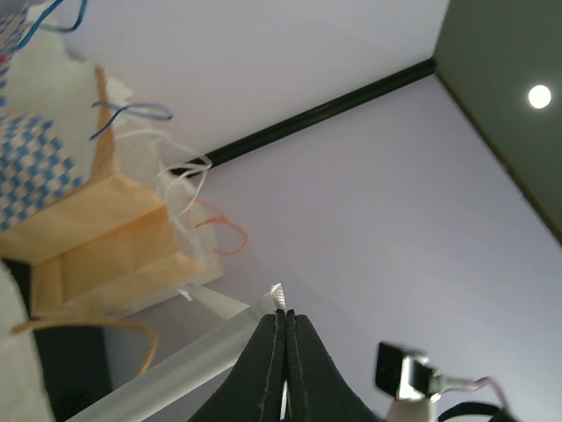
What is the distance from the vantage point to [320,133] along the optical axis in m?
0.866

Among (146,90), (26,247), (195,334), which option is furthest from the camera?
(195,334)

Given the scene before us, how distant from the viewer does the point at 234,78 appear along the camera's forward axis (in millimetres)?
683

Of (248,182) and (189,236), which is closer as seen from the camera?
(189,236)

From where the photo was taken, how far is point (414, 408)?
10.85 inches

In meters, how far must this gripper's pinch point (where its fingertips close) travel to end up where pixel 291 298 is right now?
0.655

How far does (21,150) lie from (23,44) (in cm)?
10.6

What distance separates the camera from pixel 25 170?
35.2cm

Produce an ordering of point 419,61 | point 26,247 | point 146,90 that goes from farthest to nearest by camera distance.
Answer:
point 419,61 → point 146,90 → point 26,247

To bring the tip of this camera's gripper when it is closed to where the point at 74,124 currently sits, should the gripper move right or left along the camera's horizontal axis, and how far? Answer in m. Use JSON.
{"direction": "left", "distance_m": 0.264}

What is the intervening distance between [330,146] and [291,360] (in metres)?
0.814

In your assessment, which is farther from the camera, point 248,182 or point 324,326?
point 248,182

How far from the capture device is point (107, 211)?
0.530 m

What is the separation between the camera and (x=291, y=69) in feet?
2.356

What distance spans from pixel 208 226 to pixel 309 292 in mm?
277

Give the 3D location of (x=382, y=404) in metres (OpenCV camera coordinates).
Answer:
(0.188, 0.358, 0.639)

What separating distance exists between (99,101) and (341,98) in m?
0.566

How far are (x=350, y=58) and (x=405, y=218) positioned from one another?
0.371 metres

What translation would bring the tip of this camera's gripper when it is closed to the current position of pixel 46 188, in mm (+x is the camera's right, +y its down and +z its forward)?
(-243, -59, 256)

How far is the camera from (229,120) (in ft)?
2.574

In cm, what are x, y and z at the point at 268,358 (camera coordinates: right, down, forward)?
(-0.3, 2.8, 6.6)

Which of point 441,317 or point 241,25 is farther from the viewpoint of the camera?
point 441,317

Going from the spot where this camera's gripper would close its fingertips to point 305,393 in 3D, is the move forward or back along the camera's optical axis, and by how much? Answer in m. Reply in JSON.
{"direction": "back", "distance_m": 0.041}

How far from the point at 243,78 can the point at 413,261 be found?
51.5 centimetres

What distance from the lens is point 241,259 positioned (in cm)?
78.1

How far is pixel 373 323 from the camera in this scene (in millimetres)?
691

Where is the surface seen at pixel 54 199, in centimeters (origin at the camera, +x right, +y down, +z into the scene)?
(-23.5, -1.5, 35.2)
